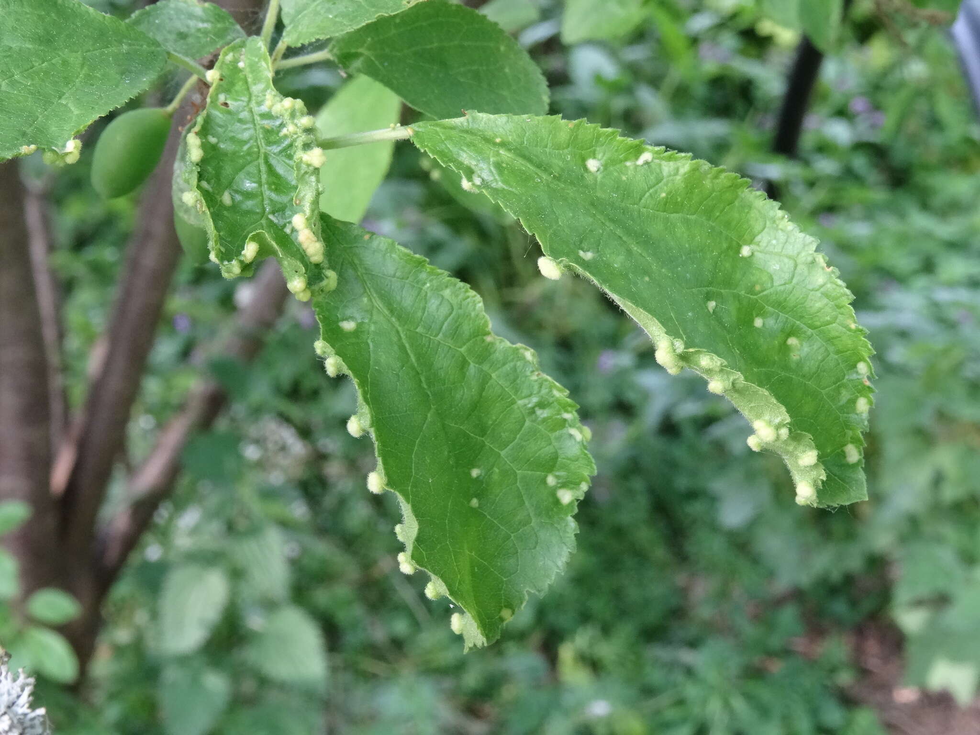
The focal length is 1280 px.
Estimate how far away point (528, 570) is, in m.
0.17
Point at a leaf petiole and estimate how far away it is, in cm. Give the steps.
Position in the image: (366, 137)
Edges: (317, 144), (414, 130)
Apparent size = √((414 − 317)² + (144 − 130)²) = 98 px
Real size ≈ 1.4 cm
Distance from the camera = focal length × real size ÷ apparent size = 1280 × 1.4 ÷ 98 = 18.3 cm
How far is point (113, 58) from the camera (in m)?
0.17
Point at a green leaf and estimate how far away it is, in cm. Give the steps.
Position in the image: (691, 278)
Edges: (475, 114), (863, 423)
Apparent size = √((863 − 475)² + (423 − 114)²) = 496 px
Real size ≈ 6.6 cm
Distance from the camera = focal length × real size ÷ apparent size = 1280 × 6.6 ÷ 496 = 17.0 cm
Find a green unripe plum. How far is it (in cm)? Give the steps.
Position in the image: (129, 151)
Edges: (99, 193), (160, 108)
Apparent size = √((160 − 99)² + (193 − 108)²) = 105 px
Real size ≈ 1.6 cm
Distance from the camera = focal length × real size ÷ apparent size = 1280 × 1.6 ÷ 105 = 19.5 cm
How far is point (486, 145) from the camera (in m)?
0.17
